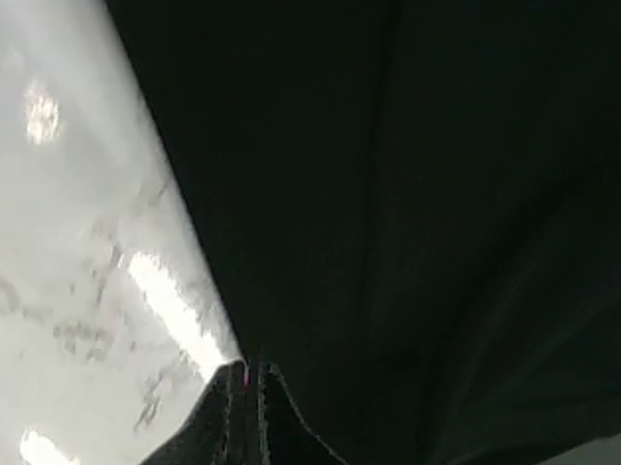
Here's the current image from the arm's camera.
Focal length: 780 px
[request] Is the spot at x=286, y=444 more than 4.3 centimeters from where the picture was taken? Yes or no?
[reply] Yes
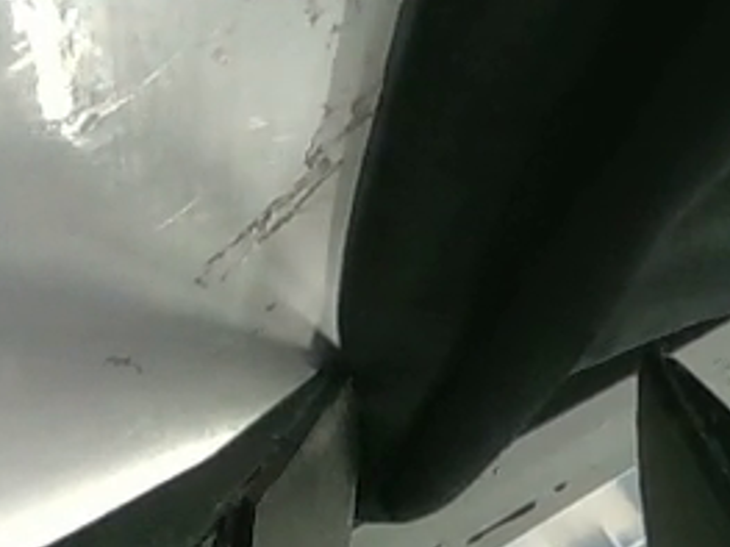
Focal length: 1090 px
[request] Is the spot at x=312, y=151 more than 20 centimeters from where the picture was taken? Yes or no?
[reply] No
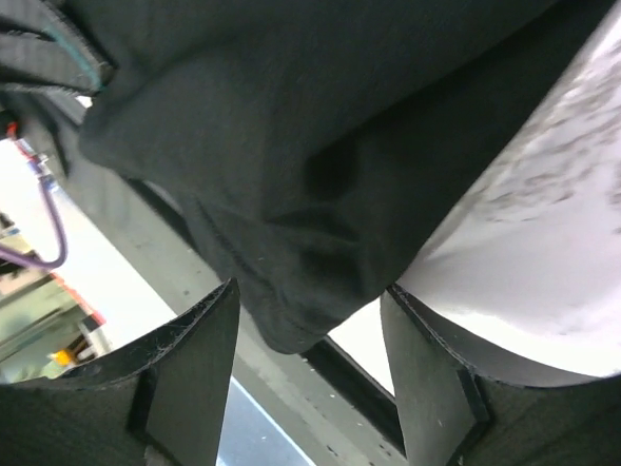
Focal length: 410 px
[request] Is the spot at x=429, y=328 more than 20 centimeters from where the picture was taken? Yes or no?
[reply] No
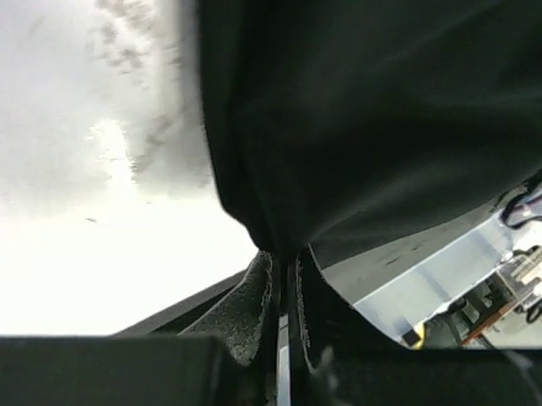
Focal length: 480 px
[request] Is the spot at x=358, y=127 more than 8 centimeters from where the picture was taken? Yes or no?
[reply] Yes
